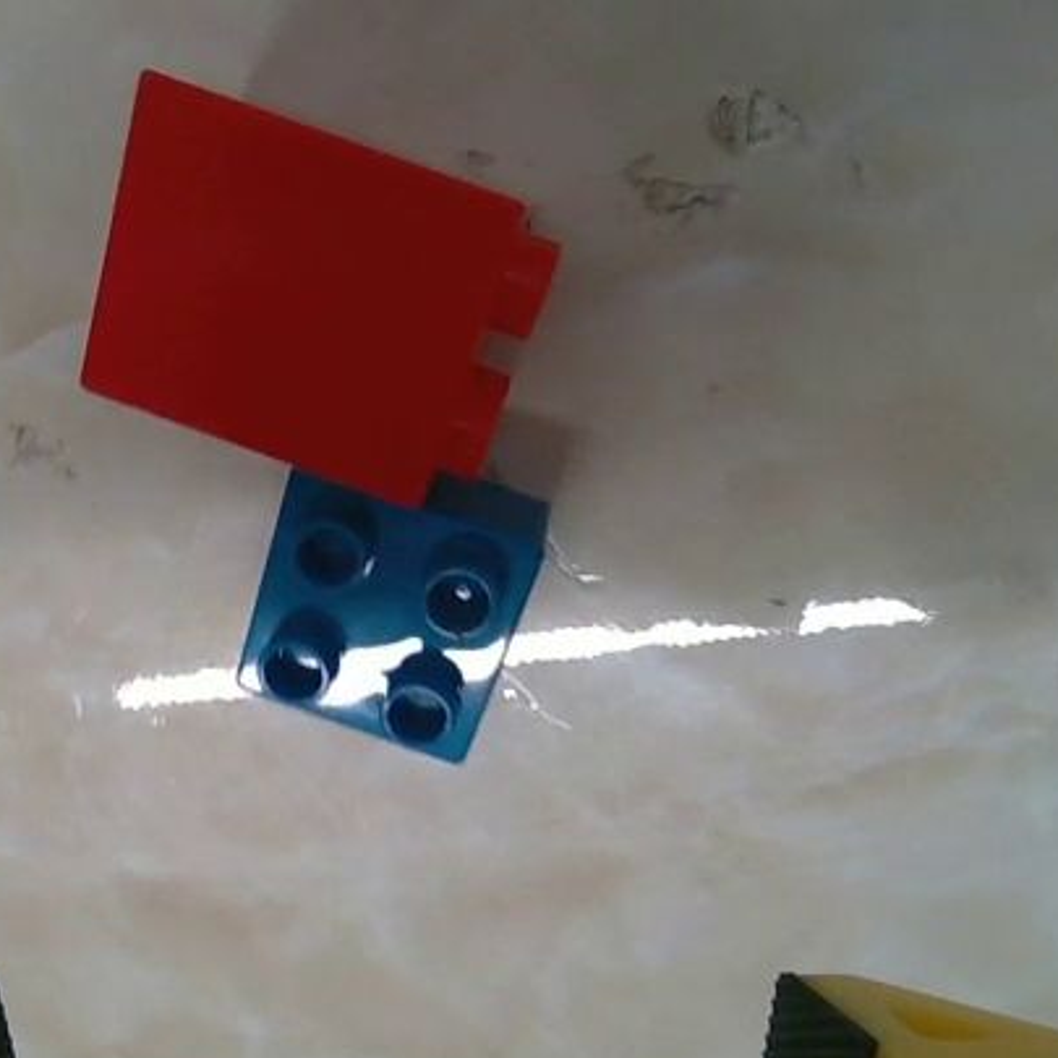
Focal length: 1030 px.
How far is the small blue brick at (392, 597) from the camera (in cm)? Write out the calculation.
True size ≈ 3.1 cm
Endpoints: (266, 555), (512, 637)
Size in pixels = √((512 - 266)² + (637 - 555)²) = 259 px
Depth = focal length × true size / size in pixels = 1030 × 3.1 / 259 = 12.3 cm
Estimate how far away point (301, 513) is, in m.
0.121
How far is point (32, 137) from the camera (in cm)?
13.0
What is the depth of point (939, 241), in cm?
11.7
